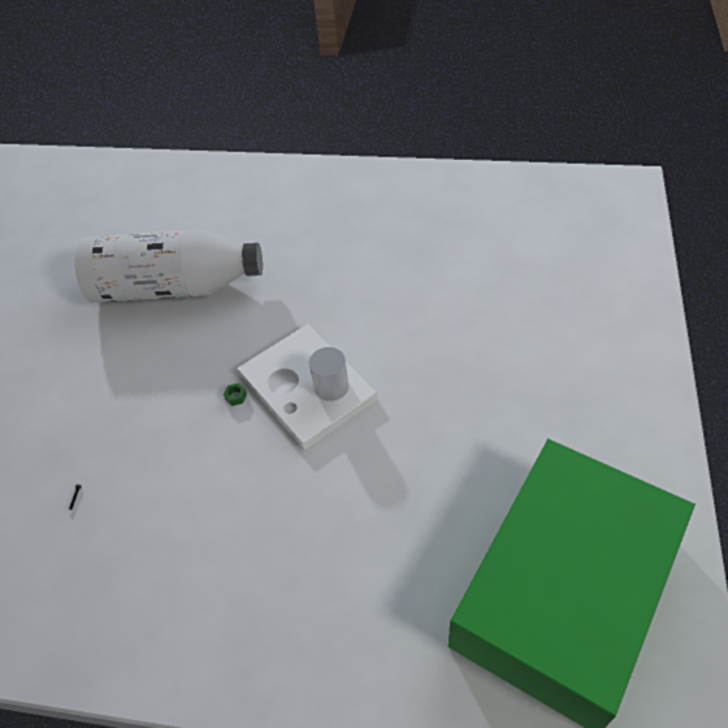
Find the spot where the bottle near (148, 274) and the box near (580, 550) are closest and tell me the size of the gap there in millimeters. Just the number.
298
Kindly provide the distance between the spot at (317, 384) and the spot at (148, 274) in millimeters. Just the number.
192
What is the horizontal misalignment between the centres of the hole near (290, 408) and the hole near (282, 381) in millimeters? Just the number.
28
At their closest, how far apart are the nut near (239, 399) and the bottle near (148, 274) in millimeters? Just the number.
100
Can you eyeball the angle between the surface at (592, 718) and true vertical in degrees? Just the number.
0
